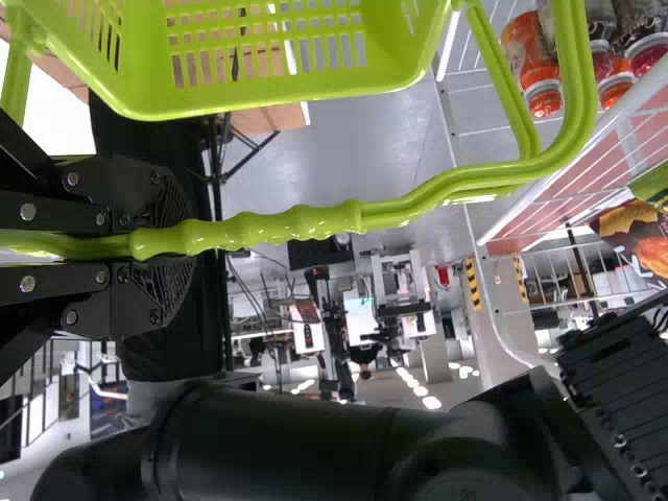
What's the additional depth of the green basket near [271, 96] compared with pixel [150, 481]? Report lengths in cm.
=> 10.3
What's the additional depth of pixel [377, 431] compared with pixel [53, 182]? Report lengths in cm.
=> 5.1
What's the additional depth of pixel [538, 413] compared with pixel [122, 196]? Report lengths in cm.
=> 2.4
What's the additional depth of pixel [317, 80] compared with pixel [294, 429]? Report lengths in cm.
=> 10.9
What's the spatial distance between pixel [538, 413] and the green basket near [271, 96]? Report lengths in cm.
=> 26.1
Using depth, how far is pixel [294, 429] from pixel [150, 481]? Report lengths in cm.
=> 7.7
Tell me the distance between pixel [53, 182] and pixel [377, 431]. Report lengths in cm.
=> 16.7
